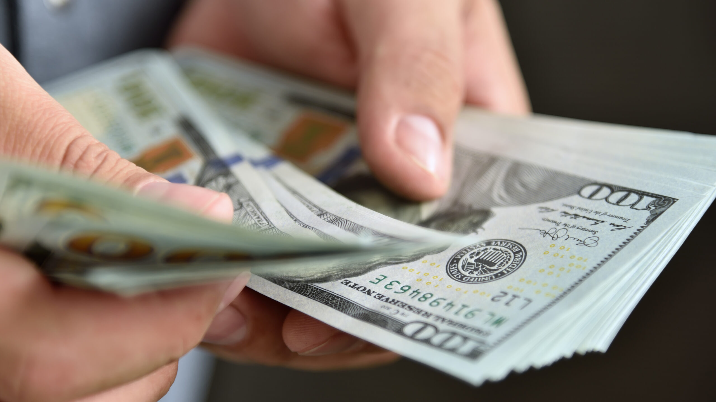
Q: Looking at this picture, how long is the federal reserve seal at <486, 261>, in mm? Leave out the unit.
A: 18
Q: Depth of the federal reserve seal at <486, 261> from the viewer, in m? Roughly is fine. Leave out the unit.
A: 0.14
